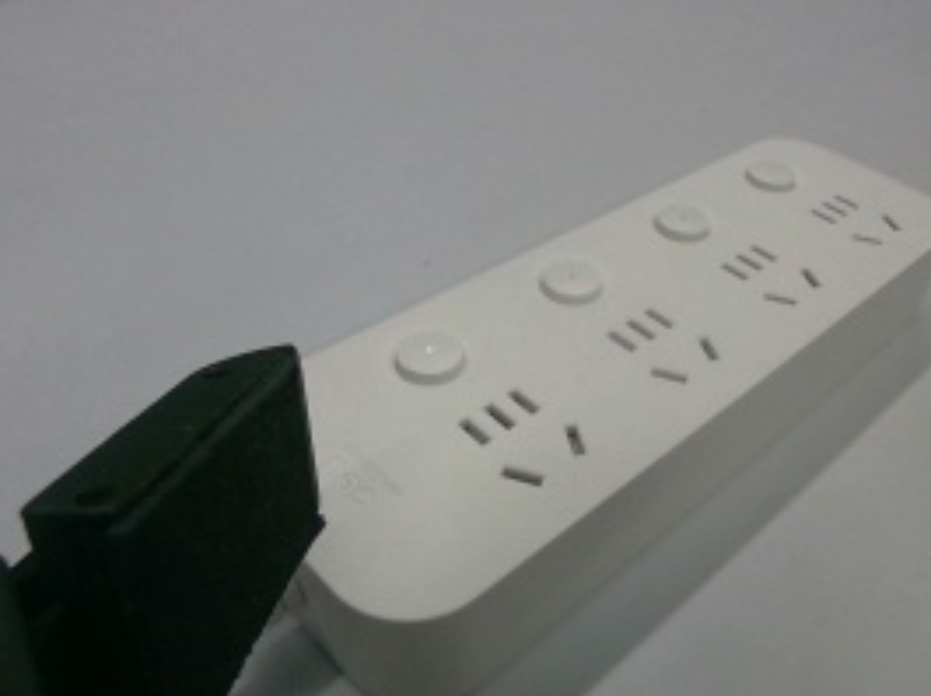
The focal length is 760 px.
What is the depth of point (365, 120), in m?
0.305
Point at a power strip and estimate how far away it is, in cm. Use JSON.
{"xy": [540, 410], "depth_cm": 15.2}
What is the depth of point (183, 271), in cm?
22.5
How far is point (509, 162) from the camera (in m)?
0.289
